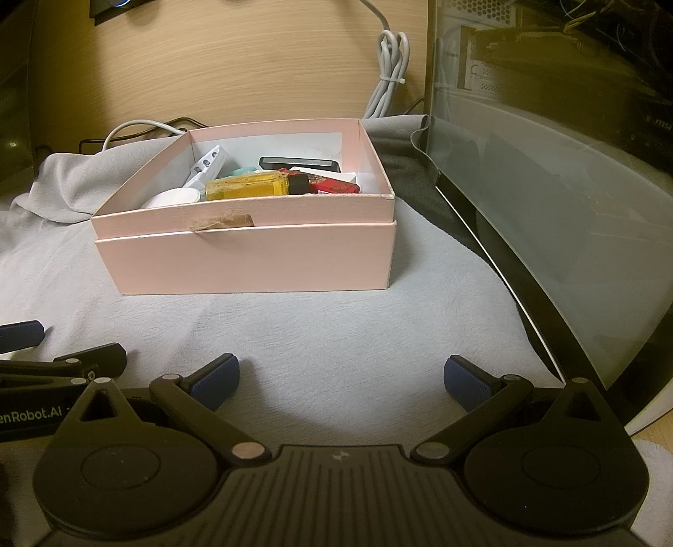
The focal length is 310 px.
**Question:** depth from camera for the surface at (144, 367)
(in inches)
**Answer:** 6.0 inches

**Question:** Tell me the distance from the viewpoint to the surface at (366, 47). (in inches)
**Answer:** 13.2 inches

**Question:** How much larger is the depth of the surface at (287, 19) than that of the surface at (155, 184) (inches)?
**Answer:** 2.6 inches

